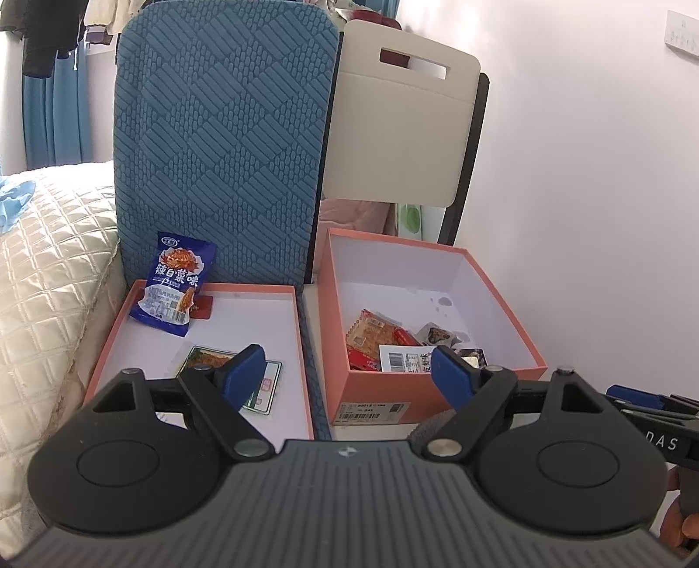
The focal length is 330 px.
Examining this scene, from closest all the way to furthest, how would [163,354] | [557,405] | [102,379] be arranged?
[557,405] → [102,379] → [163,354]

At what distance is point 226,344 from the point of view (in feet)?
1.60

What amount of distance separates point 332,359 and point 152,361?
270 mm

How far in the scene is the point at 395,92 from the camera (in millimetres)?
545

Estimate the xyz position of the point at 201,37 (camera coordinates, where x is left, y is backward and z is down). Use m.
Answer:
(0.227, -0.371, -0.365)

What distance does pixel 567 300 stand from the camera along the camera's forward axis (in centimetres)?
60.0

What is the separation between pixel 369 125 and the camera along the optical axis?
0.56m

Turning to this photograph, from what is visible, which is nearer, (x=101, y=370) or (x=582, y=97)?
(x=101, y=370)

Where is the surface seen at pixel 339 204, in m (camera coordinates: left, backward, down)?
(0.036, -1.222, -0.263)

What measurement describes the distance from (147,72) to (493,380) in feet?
1.88

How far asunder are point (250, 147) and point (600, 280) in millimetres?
692

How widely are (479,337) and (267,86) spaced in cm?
57.5

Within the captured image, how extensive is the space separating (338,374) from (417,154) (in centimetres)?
45.3

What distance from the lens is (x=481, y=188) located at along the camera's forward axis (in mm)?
863

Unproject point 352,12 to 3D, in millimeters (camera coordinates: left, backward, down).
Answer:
(-17, -1291, -1345)

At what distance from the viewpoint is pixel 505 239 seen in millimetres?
788

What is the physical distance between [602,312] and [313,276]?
0.60 m

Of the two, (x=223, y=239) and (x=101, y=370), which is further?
(x=223, y=239)

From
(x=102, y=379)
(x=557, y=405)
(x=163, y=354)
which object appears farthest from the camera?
(x=163, y=354)

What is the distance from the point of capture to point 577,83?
487 mm

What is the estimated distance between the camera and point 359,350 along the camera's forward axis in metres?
0.50

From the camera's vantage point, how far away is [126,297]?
477 millimetres

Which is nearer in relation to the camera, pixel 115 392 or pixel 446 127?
pixel 115 392
